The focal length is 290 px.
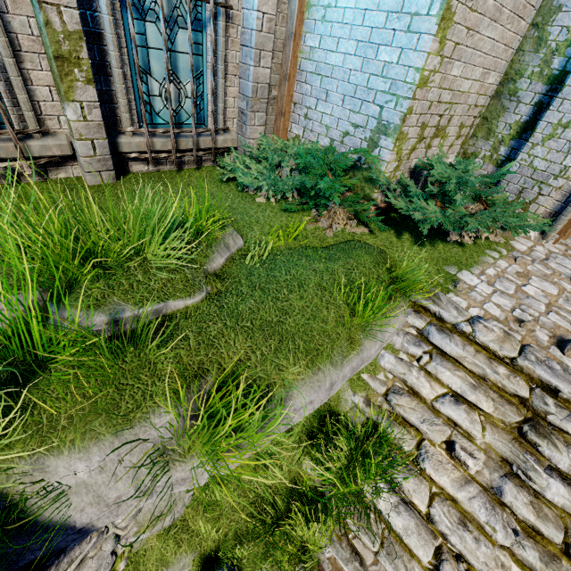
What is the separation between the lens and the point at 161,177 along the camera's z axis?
536 centimetres

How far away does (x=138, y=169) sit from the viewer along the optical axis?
535 cm

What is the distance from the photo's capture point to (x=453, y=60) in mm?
4520

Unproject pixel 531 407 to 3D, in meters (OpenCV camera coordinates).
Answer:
(3.09, 1.53, 3.58)

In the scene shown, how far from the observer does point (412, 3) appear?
402 centimetres

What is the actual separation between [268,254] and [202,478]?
2969 millimetres

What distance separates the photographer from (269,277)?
375cm

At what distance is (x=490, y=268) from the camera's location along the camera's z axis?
5.11 m

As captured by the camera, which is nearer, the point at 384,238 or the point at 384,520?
the point at 384,520

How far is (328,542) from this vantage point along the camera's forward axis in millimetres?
3385

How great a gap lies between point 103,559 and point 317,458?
2.55 meters

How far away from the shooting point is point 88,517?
2.11 metres

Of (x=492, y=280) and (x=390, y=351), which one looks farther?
(x=492, y=280)

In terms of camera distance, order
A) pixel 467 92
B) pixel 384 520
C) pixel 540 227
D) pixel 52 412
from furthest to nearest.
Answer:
pixel 467 92 → pixel 540 227 → pixel 384 520 → pixel 52 412

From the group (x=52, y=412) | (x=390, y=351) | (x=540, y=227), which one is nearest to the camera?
(x=52, y=412)

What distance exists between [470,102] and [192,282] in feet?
20.9

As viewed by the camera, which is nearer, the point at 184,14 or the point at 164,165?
the point at 184,14

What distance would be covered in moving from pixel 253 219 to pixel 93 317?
301 centimetres

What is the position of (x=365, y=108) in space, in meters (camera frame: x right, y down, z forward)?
(1.41, -3.12, 5.03)

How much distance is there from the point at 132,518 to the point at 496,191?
692cm

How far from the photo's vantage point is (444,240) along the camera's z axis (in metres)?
5.57

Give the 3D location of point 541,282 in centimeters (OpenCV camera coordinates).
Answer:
(444, -5, 496)

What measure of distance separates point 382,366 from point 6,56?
251 inches
